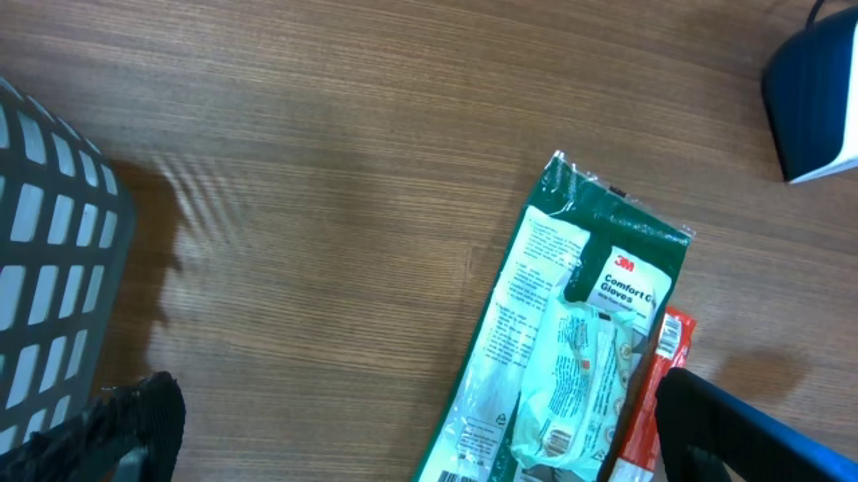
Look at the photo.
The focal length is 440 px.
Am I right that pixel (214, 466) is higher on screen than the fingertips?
No.
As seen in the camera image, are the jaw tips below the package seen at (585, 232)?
Yes.
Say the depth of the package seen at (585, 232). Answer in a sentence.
The depth is 326 mm.
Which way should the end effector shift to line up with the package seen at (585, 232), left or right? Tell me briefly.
Right!
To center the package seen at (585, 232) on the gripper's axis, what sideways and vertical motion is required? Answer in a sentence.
You'd move 117 mm right and 64 mm down.
